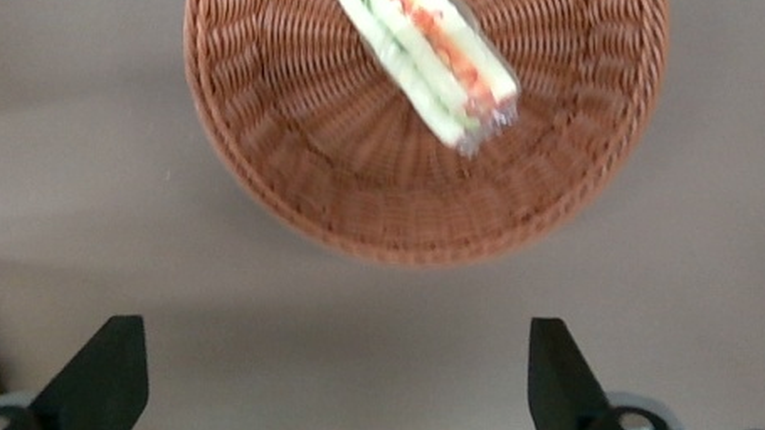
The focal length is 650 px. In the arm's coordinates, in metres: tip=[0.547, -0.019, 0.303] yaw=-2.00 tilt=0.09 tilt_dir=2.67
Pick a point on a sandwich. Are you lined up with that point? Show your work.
Sandwich: pixel (421, 34)
Going straight down, the gripper lands at: (372, 87)
Error right in the image: about 0.029 m
Error up in the image: about 0.046 m
Image right, in the arm's axes = (cos(yaw), sin(yaw)) = (cos(-2.00), sin(-2.00)) = (-0.416, -0.909)
Image up, in the arm's axes = (-sin(yaw), cos(yaw)) = (0.909, -0.416)
Move = error right * image right + error up * image up = 0.029 * (-0.416, -0.909) + 0.046 * (0.909, -0.416) = (0.030, -0.045) m
New position = tip + move = (0.547, -0.019) + (0.030, -0.045) = (0.577, -0.064) m
Distance to move = sqrt(0.030^2 + (-0.045)^2) = 0.054 m
Lined up (within 0.02 m)? 0.054 >= 0.02, so no
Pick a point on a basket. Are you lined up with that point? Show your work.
Basket: pixel (253, 126)
Going straight down, the gripper lands at: (372, 87)
Error right in the image: about -0.078 m
Error up in the image: about -0.021 m
Image right, in the arm's axes = (cos(yaw), sin(yaw)) = (cos(-2.00), sin(-2.00)) = (-0.416, -0.909)
Image up, in the arm's axes = (-sin(yaw), cos(yaw)) = (0.909, -0.416)
Move = error right * image right + error up * image up = -0.078 * (-0.416, -0.909) + (-0.021) * (0.909, -0.416) = (0.013, 0.080) m
New position = tip + move = (0.547, -0.019) + (0.013, 0.080) = (0.560, 0.061) m
Distance to move = sqrt(0.013^2 + 0.080^2) = 0.081 m
Lined up (within 0.02 m)? 0.081 >= 0.02, so no
